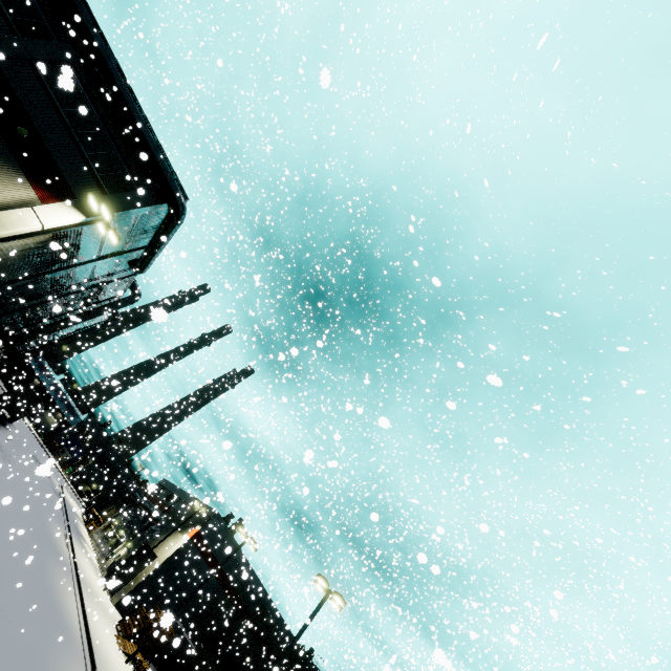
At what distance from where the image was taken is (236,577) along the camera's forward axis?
37.3 metres

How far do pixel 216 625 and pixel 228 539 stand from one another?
8168mm

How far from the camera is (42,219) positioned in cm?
1591

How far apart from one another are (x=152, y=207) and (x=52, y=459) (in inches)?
640

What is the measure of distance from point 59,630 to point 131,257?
2363cm

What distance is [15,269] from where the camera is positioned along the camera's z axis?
774 inches

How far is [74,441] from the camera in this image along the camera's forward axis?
78.0 m

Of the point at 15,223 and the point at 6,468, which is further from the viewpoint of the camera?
the point at 6,468

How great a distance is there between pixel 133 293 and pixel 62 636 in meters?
30.6

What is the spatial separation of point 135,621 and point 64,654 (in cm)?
1441

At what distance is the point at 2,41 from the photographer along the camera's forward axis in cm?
1600

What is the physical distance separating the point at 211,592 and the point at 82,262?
34.7 m

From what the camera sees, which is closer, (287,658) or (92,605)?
(92,605)

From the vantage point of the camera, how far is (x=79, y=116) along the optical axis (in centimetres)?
1786

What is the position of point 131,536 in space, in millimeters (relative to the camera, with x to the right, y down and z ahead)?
(-24692, 24312, 40625)

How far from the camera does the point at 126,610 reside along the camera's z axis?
30.7 m

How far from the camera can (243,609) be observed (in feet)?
122

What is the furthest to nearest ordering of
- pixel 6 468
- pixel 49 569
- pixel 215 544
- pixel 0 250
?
pixel 215 544 > pixel 6 468 > pixel 49 569 > pixel 0 250

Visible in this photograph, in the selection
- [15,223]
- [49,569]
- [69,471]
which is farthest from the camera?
[69,471]

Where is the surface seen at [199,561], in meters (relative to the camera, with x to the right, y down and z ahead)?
(-14.24, 23.70, 35.19)

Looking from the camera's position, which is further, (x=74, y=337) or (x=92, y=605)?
(x=74, y=337)

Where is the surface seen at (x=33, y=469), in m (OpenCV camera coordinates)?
(-34.57, 15.28, 38.34)

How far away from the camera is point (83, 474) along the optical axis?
71875 millimetres
